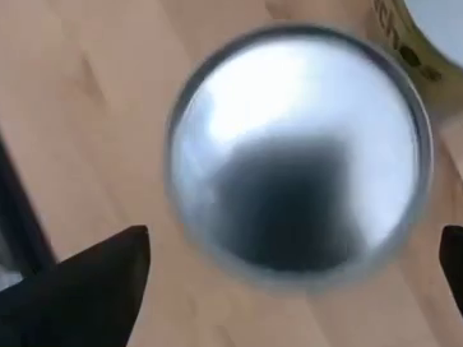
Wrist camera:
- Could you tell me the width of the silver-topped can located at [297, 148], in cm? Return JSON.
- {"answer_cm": 6.4}
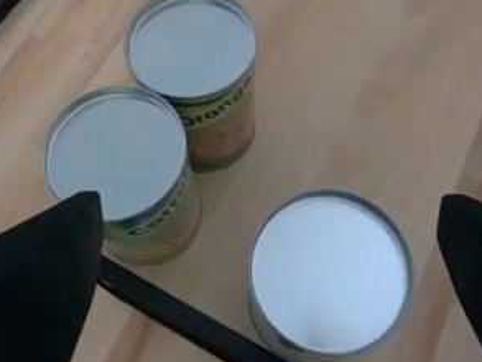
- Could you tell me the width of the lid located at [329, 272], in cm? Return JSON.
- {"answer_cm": 6.8}
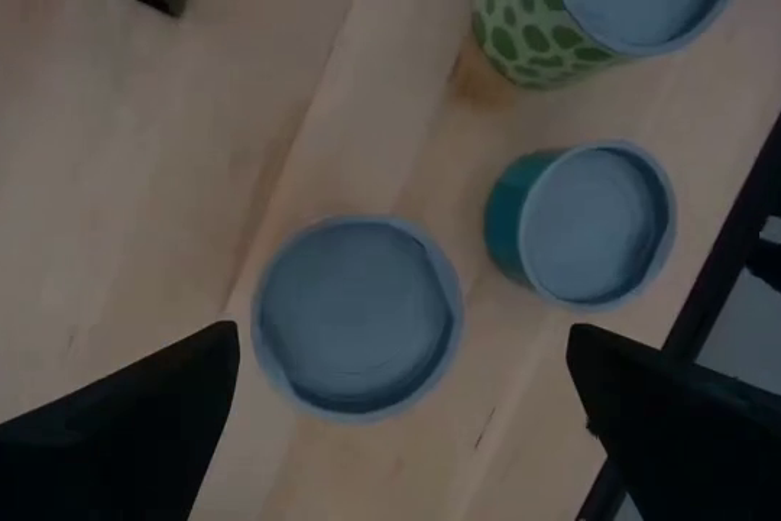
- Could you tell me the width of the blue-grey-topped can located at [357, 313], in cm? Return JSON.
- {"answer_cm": 6.4}
